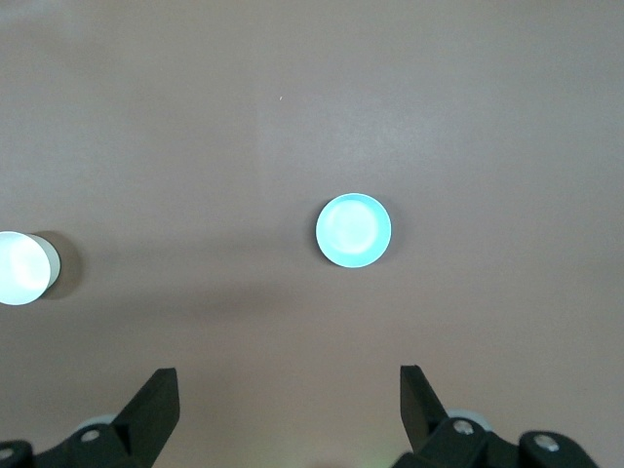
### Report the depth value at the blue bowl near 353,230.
64.0 cm

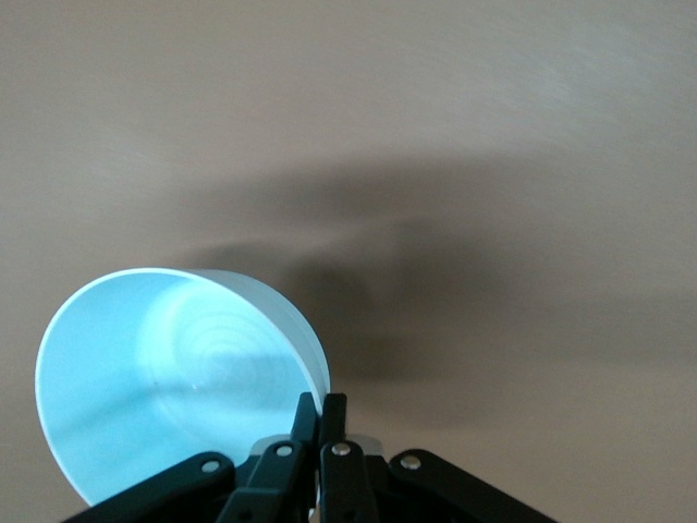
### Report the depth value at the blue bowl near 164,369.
19.4 cm

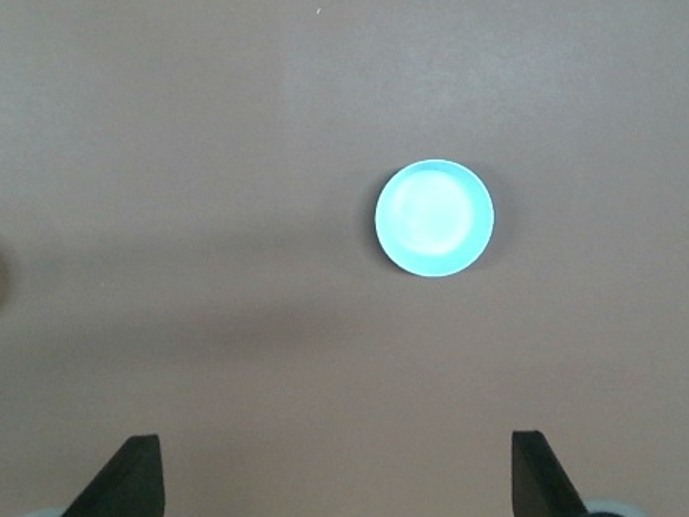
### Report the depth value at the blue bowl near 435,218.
63.4 cm

